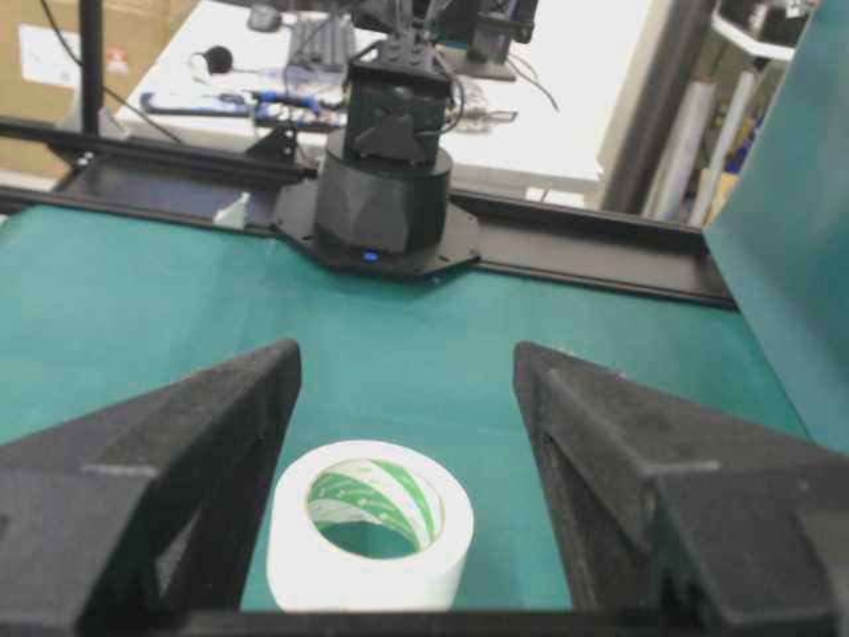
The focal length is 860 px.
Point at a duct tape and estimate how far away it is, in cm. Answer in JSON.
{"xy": [372, 564], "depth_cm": 41.1}
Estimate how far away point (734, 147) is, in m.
2.649
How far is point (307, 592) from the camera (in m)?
0.422
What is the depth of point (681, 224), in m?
0.978
